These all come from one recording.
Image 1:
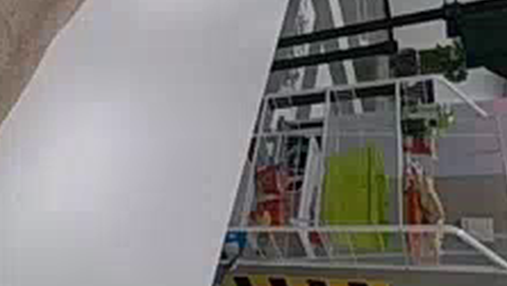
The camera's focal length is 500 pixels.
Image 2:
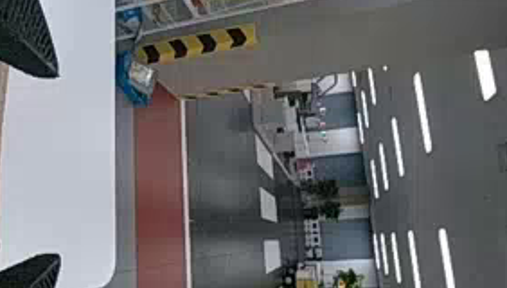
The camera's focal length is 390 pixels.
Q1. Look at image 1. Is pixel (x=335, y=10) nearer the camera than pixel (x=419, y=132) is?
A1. No.

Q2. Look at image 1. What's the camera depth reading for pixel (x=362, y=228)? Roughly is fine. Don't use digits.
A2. One hundred sixty-seven centimetres.

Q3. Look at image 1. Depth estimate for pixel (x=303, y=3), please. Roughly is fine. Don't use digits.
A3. Four hundred seventy-six centimetres.

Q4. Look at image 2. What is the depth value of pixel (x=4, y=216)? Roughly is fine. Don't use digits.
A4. Thirty-five centimetres.

